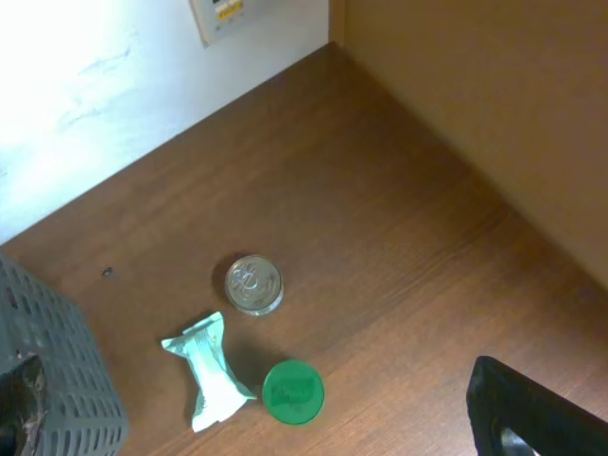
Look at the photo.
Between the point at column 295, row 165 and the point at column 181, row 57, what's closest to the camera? the point at column 181, row 57
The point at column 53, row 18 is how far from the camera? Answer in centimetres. 40.8 cm
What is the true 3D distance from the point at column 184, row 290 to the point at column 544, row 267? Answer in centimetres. 48.1 cm
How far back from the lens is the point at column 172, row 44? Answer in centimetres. 52.8 cm
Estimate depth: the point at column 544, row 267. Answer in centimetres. 56.9 cm
